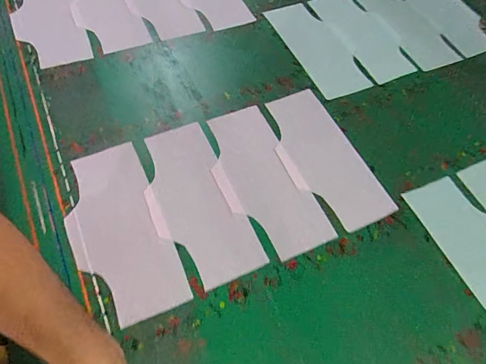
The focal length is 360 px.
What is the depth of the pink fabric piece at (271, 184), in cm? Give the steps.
Opposite edges: (218, 116), (305, 252)
Physical span ≈ 27.7 cm
Apparent span = sqrt((305 - 218)^2 + (252 - 116)^2) = 161 px
Depth = focal length * physical span / apparent span = 360 * 27.7 / 161 = 61.9 cm
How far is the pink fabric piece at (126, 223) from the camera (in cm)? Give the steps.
Opposite edges: (85, 156), (152, 317)
Physical span ≈ 26.8 cm
Apparent span = sqrt((152 - 85)^2 + (317 - 156)^2) = 174 px
Depth = focal length * physical span / apparent span = 360 * 26.8 / 174 = 55.4 cm
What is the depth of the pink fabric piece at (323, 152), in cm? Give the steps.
Opposite edges: (275, 100), (368, 224)
Physical span ≈ 27.9 cm
Apparent span = sqrt((368 - 275)^2 + (224 - 100)^2) = 155 px
Depth = focal length * physical span / apparent span = 360 * 27.9 / 155 = 64.8 cm
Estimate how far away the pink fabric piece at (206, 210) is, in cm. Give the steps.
Opposite edges: (156, 135), (231, 281)
Physical span ≈ 26.6 cm
Apparent span = sqrt((231 - 156)^2 + (281 - 135)^2) = 164 px
Depth = focal length * physical span / apparent span = 360 * 26.6 / 164 = 58.4 cm
